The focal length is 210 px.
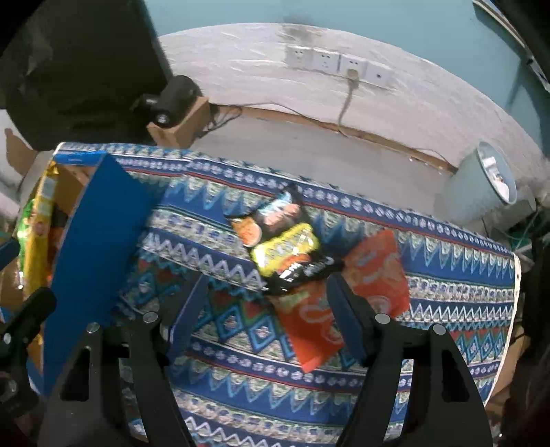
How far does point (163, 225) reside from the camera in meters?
0.234

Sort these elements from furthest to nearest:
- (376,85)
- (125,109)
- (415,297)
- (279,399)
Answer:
1. (125,109)
2. (376,85)
3. (415,297)
4. (279,399)

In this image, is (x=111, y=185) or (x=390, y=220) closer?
(x=111, y=185)

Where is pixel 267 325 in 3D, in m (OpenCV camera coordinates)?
(0.001, 0.111, 0.211)

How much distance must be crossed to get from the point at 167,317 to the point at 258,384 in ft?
0.606

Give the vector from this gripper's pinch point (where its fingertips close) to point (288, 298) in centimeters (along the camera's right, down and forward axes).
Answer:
(2.1, 3.7, 6.6)

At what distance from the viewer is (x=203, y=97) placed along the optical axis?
76.1cm

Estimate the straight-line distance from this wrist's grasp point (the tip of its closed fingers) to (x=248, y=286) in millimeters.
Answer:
103

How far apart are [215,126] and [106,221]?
29.51 inches

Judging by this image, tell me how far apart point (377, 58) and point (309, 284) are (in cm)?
65.3

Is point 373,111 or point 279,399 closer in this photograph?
point 279,399

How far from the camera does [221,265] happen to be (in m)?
0.229

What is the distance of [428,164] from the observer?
0.673m

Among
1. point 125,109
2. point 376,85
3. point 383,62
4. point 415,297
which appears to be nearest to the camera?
point 415,297

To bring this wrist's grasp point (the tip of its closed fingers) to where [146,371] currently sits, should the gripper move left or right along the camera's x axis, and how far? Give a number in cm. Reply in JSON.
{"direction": "left", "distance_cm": 3.8}

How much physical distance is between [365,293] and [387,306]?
1.18 inches

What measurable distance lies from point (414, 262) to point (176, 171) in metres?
0.337

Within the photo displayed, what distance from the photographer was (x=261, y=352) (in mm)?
200

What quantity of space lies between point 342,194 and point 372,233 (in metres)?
0.057

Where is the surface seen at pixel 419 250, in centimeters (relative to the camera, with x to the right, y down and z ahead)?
(19.0, 3.4, 21.0)

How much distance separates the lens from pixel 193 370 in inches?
7.39

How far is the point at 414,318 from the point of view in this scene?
0.640 ft

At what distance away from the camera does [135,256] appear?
0.762 ft

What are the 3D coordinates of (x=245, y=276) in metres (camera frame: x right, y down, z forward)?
(-0.023, 0.059, 0.227)

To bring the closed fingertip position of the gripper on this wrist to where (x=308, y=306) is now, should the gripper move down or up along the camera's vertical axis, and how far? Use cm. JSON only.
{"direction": "down", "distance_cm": 4.2}

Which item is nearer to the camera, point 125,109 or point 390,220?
point 390,220

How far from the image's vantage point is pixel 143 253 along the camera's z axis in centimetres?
22.9
